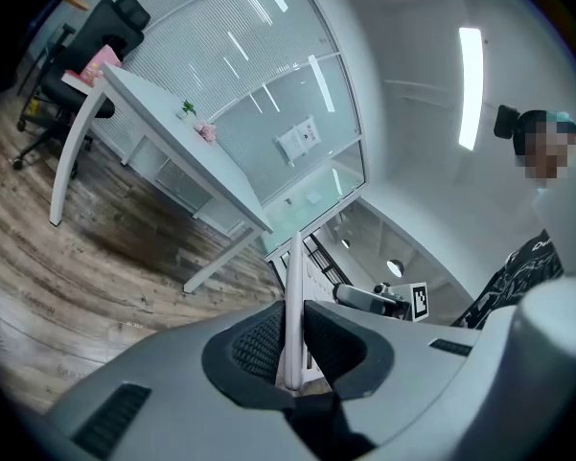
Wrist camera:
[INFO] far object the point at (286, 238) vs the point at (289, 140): The point at (286, 238).
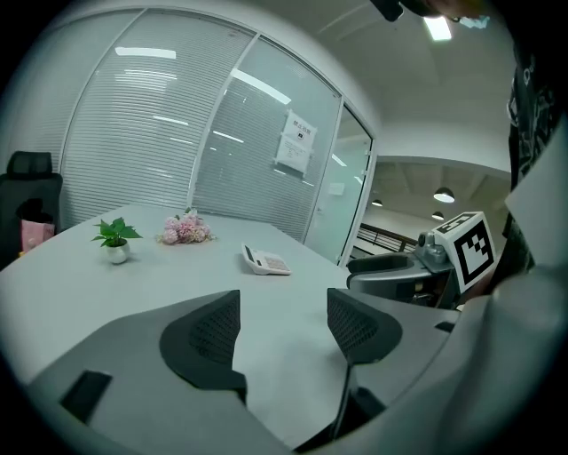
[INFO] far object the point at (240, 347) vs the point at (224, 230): The point at (224, 230).
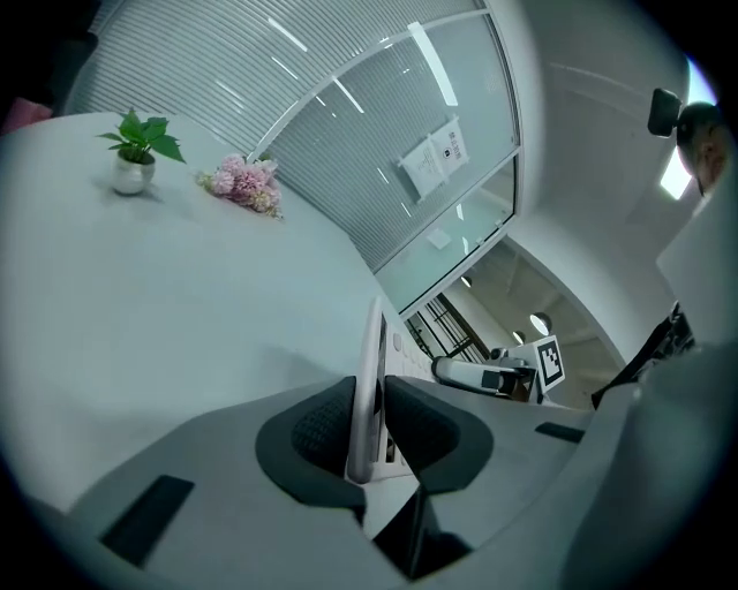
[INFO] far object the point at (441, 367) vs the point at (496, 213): The point at (496, 213).
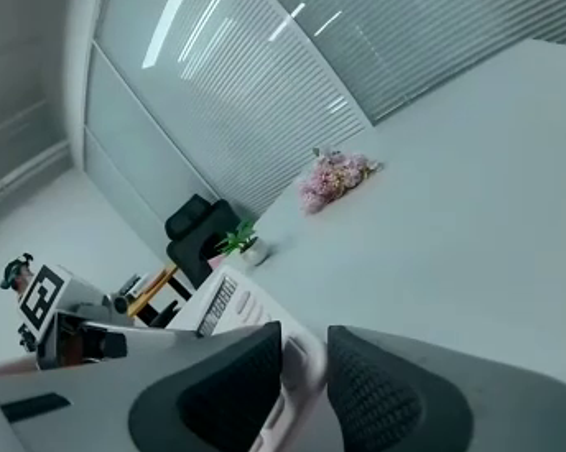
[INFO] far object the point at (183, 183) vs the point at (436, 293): The point at (183, 183).
